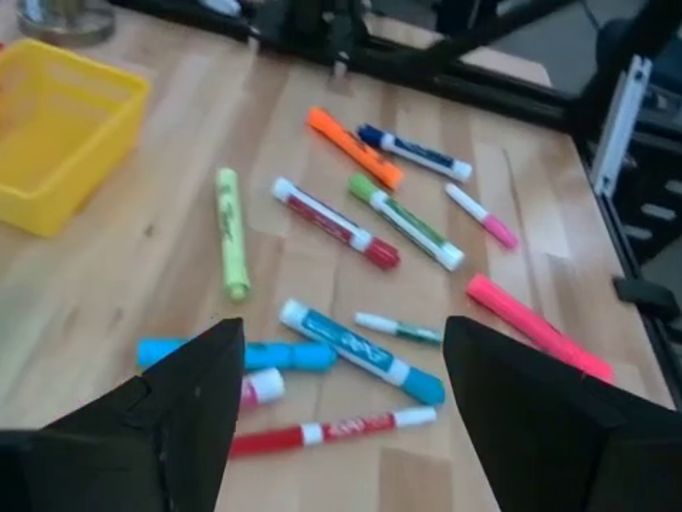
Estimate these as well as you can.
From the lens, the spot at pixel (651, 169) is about 62 centimeters away.
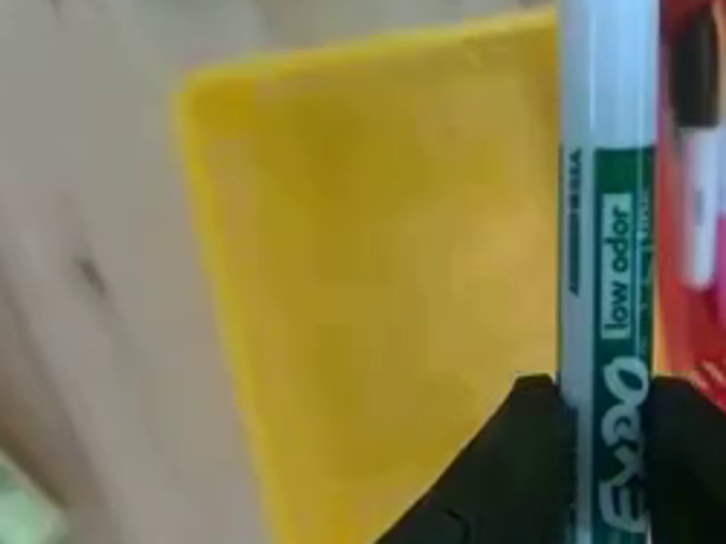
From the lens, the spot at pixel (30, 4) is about 29 centimeters away.
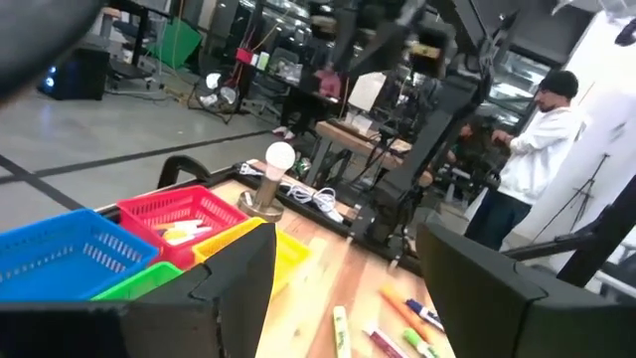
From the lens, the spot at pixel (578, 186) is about 380 centimeters away.
